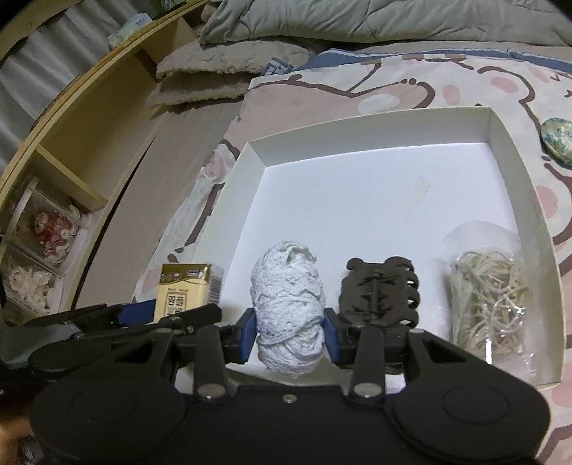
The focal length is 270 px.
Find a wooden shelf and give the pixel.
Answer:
[72, 125]

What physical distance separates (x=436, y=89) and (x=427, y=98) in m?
0.03

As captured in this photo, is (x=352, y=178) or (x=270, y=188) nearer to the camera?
(x=352, y=178)

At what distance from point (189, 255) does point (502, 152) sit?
1.268 feet

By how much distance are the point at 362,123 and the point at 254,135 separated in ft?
0.66

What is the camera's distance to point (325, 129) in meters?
0.29

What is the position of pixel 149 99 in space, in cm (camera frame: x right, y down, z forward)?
(-43.8, -45.5, 63.8)

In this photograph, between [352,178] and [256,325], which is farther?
[352,178]

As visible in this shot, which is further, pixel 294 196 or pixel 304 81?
pixel 304 81

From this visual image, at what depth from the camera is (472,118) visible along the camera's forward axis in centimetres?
21.5

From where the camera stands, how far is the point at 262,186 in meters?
0.35

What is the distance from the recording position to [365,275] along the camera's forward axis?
0.18 m

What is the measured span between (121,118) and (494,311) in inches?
42.38

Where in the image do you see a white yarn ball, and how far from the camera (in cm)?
[288,300], 12.9 cm

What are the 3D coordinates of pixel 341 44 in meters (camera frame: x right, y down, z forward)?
(0.126, -0.519, 0.524)

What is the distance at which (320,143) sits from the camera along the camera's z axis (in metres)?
0.31

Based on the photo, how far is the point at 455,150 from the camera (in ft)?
0.80

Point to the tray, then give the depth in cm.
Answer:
(375,118), 26.3 cm

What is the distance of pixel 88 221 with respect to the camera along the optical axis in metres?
0.54

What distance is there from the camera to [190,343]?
0.09 metres
